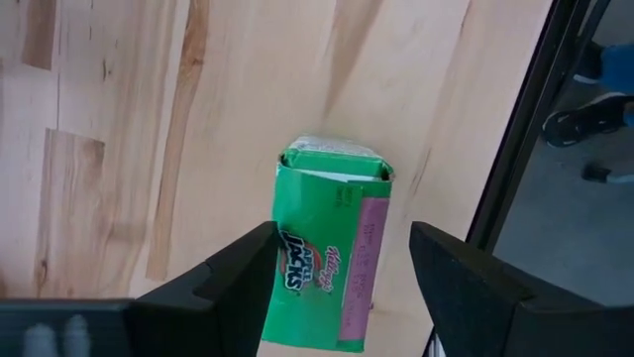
Operator: Please report the distance between the lens and the green box located at (327, 259).
(A) 10.5cm
(B) 20.2cm
(C) 5.5cm
Robot: A
Operator: What's the range from the camera to the point at (483, 142)?
(A) 68.4cm
(B) 22.5cm
(C) 39.2cm
Robot: B
Operator: the camera and the point at (338, 158) less than 20cm apart?
(A) No
(B) Yes
Robot: B
Operator: For this image, determine the depth of the point at (291, 69).
(A) 50.6cm
(B) 21.9cm
(C) 33.3cm
Robot: B
Operator: Give me the depth of the point at (375, 49).
(A) 21.5cm
(B) 14.9cm
Robot: A
